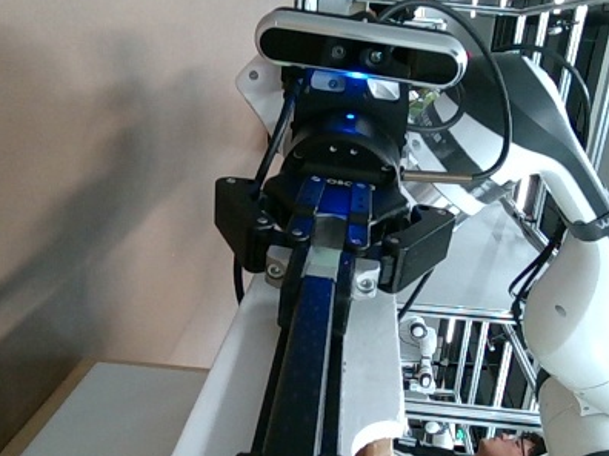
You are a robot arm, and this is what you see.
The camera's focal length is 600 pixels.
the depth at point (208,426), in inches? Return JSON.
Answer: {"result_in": 7.3}
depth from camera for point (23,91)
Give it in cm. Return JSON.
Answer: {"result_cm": 32.2}
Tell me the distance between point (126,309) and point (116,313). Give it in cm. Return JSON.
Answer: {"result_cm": 2.6}
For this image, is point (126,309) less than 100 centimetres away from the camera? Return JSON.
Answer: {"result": true}
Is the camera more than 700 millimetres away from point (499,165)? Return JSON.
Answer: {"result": false}
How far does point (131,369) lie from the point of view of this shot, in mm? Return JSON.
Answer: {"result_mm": 402}
